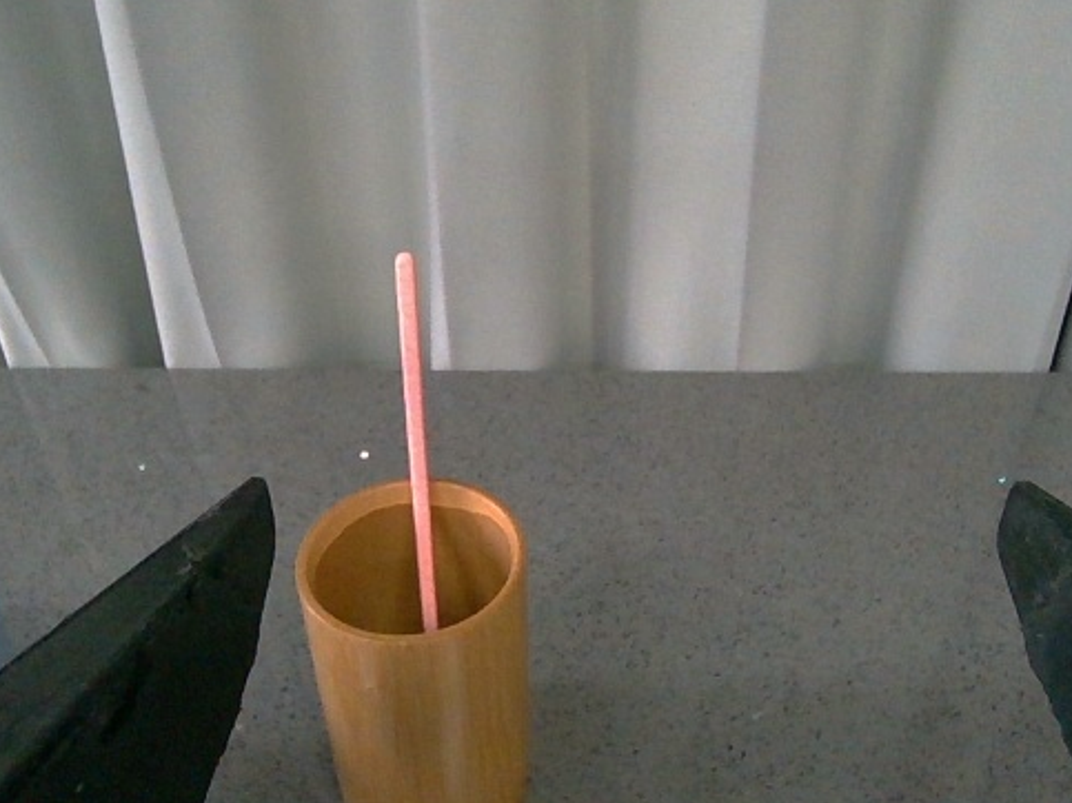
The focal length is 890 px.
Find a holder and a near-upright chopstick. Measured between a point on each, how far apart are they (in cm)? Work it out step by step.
Holder: pixel (409, 682), depth ≈ 28.9 cm
Near-upright chopstick: pixel (416, 431), depth ≈ 33.9 cm
Difference in the image plane ≈ 7.6 cm
Depth difference = 33.9 − 28.9 = 5.0 cm
Total distance = √(difference in the image plane² + depth difference²) = √(7.6² + 5.0²) = 9.1 cm
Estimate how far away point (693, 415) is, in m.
0.60
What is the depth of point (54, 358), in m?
0.66
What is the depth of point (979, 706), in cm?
40.1
